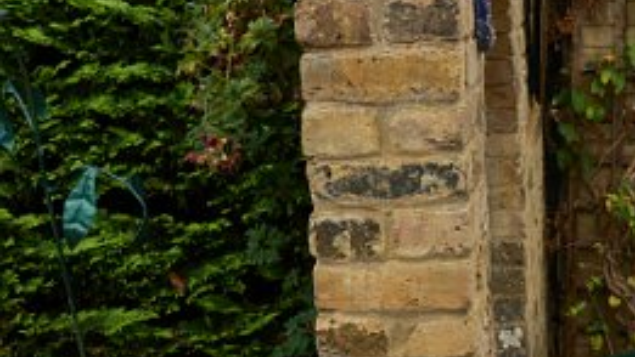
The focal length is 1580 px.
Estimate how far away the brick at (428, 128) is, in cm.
220.7
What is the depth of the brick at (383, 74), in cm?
215.8
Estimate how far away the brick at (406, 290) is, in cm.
222.7
